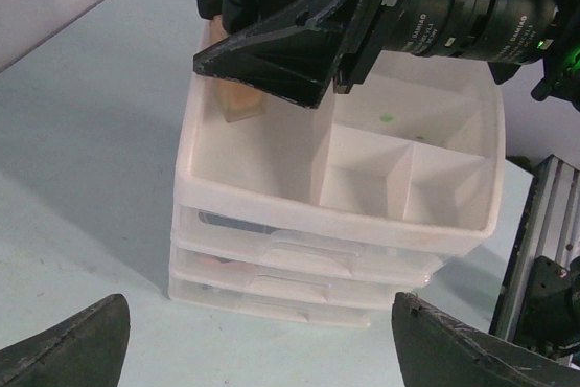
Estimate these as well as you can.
<question>Is the white drawer organizer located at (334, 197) positioned to the left or right of the gripper in this frame?</question>
<answer>right</answer>
<question>How far in front of the end effector tip, along its axis, is the white drawer organizer in metres? Number only.</question>
<answer>0.165</answer>
